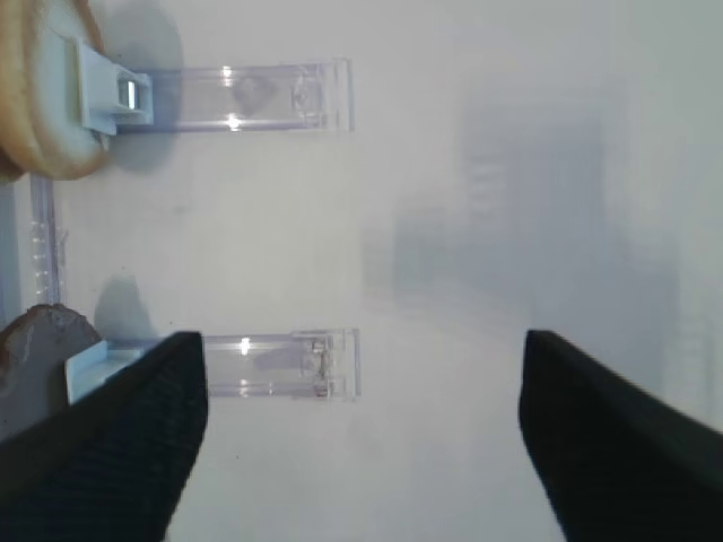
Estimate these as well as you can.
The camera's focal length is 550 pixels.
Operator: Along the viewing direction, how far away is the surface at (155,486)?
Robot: ~9.6 cm
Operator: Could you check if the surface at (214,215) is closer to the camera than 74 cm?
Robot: yes
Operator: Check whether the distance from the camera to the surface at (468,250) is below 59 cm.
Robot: yes
